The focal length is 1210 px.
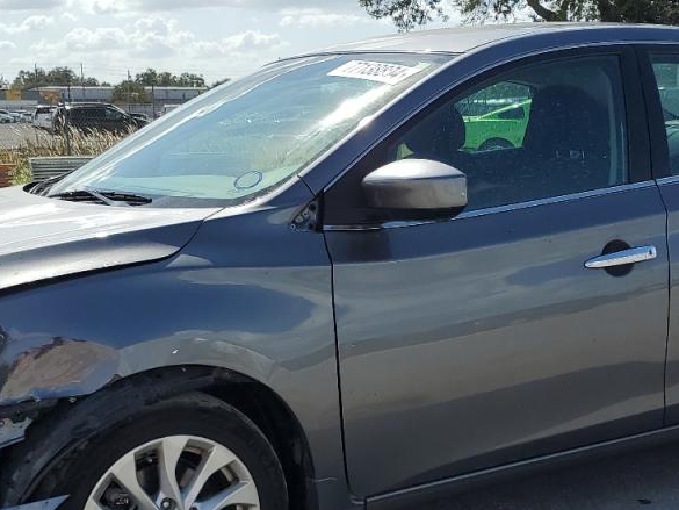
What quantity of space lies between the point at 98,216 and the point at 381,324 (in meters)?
0.94

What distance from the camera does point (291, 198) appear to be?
372cm

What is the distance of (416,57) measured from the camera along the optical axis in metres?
4.27

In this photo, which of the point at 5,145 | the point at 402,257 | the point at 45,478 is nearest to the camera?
the point at 45,478

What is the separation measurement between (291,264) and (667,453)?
242 cm

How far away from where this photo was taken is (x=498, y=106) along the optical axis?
13.6 ft

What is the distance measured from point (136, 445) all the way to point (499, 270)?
4.31ft

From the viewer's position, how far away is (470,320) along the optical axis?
3.84m

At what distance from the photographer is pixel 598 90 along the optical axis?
4.40 meters

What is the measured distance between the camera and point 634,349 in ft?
13.8

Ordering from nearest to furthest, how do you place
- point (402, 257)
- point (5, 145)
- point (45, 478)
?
point (45, 478), point (402, 257), point (5, 145)

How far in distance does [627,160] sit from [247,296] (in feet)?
5.21

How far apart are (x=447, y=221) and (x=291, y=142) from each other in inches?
22.8

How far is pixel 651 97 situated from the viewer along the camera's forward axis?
446cm

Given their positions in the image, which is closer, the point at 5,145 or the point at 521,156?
the point at 521,156

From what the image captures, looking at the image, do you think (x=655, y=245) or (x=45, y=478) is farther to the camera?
(x=655, y=245)

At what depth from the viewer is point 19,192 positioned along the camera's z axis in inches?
186

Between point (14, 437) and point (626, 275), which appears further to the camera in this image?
point (626, 275)

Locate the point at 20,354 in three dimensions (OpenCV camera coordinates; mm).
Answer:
(-841, 264, 3201)

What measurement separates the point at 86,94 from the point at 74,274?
6351 centimetres

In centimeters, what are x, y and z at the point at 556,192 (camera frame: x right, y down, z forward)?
(74, -21, 414)

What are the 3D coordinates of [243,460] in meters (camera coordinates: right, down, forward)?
(-0.28, 0.60, 3.50)

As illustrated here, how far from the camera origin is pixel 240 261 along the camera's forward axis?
3.54 meters
